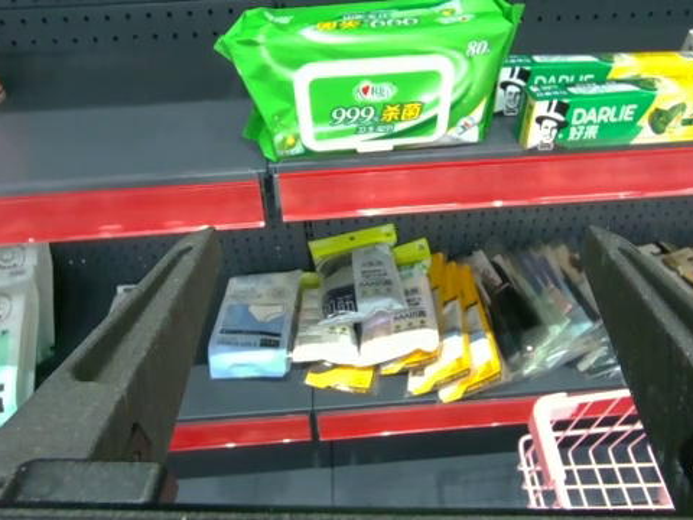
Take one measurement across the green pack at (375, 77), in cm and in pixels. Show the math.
Physical size ≈ 18.2 cm
Opposite edges: (245, 85), (499, 70)
Apparent size = √((499 - 245)² + (85 - 70)²) = 254 px
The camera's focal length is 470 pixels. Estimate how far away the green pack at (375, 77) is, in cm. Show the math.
Depth = focal length × physical size / apparent size = 470 × 18.2 / 254 = 33.7 cm
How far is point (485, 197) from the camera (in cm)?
38.2
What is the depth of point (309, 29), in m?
0.33
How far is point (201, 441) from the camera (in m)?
0.69
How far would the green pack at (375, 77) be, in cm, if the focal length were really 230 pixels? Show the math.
Depth = focal length × physical size / apparent size = 230 × 18.2 / 254 = 16.5 cm
